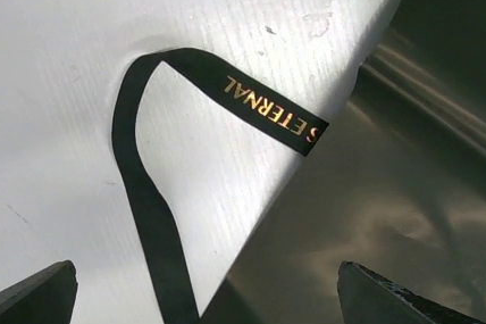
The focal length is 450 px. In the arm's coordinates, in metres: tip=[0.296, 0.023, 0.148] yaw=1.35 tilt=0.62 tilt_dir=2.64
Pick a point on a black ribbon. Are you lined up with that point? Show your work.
Black ribbon: pixel (147, 180)
Where the gripper would land, going straight down: (164, 186)
Gap right in the image: about -0.011 m
Gap up in the image: about 0.005 m
Image right, in the arm's axes = (cos(yaw), sin(yaw)) = (cos(1.35), sin(1.35)) = (0.219, 0.976)
Image up, in the arm's axes = (-sin(yaw), cos(yaw)) = (-0.976, 0.219)
Move = gap right * image right + gap up * image up = -0.011 * (0.219, 0.976) + 0.005 * (-0.976, 0.219) = (-0.007, -0.010) m
Goal = tip + move = (0.296, 0.023) + (-0.007, -0.010) = (0.289, 0.013) m
Distance to move = sqrt((-0.007)^2 + (-0.010)^2) = 0.012 m
Lined up (within 0.02 m)? 0.012 < 0.02, so yes
